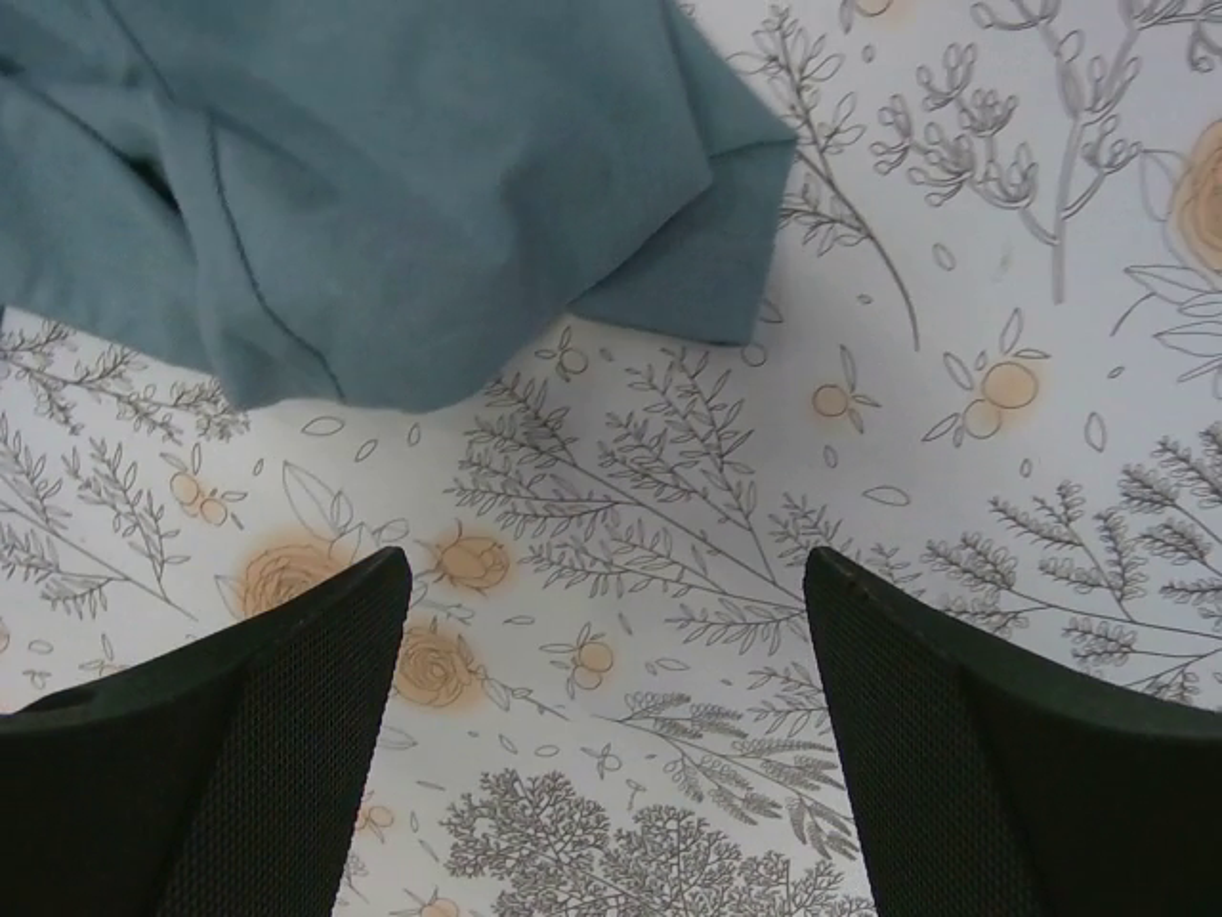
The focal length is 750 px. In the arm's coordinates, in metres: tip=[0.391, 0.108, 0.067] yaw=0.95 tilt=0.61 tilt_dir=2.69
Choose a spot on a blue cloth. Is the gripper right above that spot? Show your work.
Blue cloth: pixel (294, 199)
Where the gripper would land: (630, 486)
Error right in the picture ≈ -0.065 m
Error up in the picture ≈ 0.070 m
Picture right, in the arm's axes = (cos(yaw), sin(yaw)) = (cos(0.95), sin(0.95)) = (0.582, 0.813)
Picture up, in the arm's axes = (-sin(yaw), cos(yaw)) = (-0.813, 0.582)
Move = error right × picture right + error up × picture up = -0.065 × (0.582, 0.813) + 0.070 × (-0.813, 0.582) = (-0.095, -0.012) m
New position = tip + move = (0.391, 0.108) + (-0.095, -0.012) = (0.296, 0.096) m
Distance to move = √((-0.095)² + (-0.012)²) = 0.096 m
Lined up (within 0.02 m)? 0.096 ≥ 0.02, so no
